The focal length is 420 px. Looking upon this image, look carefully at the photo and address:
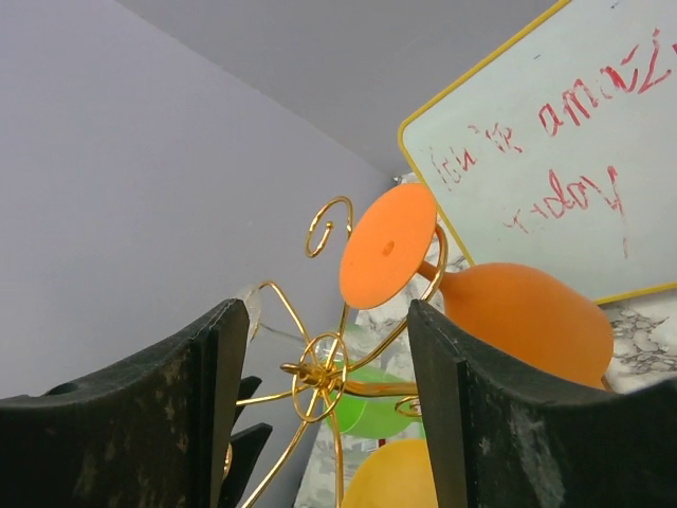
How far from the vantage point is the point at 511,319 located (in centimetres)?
23.2

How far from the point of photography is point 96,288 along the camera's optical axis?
2.065 feet

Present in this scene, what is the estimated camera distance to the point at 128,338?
0.649m

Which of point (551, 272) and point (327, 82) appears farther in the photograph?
point (327, 82)

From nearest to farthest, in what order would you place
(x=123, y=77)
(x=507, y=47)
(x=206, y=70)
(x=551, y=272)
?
(x=507, y=47) → (x=551, y=272) → (x=123, y=77) → (x=206, y=70)

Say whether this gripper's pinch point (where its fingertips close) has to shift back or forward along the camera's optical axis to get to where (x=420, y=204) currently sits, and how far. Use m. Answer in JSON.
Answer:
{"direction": "forward", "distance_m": 0.063}

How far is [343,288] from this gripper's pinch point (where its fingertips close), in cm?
9.1

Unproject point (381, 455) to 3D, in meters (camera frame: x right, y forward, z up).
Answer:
(0.017, 0.177, -0.085)

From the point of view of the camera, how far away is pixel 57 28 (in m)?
0.623

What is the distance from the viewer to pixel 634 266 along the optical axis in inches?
15.74

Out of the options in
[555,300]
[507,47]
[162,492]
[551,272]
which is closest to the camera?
[162,492]

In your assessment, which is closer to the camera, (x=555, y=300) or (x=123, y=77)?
(x=555, y=300)

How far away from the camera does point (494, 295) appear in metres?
0.237

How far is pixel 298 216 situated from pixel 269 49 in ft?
0.992

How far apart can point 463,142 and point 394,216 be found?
265 millimetres

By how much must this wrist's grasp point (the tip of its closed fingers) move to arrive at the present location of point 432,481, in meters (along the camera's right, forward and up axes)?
(0.040, 0.009, -0.066)

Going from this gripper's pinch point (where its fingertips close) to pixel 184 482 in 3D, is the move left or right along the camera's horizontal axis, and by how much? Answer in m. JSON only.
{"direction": "left", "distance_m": 0.029}

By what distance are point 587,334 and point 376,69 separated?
53.1 cm

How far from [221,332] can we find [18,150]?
65.9 cm

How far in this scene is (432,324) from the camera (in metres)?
0.114

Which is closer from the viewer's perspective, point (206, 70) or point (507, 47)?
point (507, 47)

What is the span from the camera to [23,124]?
23.28 inches

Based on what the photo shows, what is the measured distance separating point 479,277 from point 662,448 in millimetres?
217

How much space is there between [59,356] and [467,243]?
0.594 m

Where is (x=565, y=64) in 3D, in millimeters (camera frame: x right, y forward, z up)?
(198, 363, 171)

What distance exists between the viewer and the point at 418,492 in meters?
0.159

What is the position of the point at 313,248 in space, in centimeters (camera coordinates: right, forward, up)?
(-5.7, 84.6, 1.8)
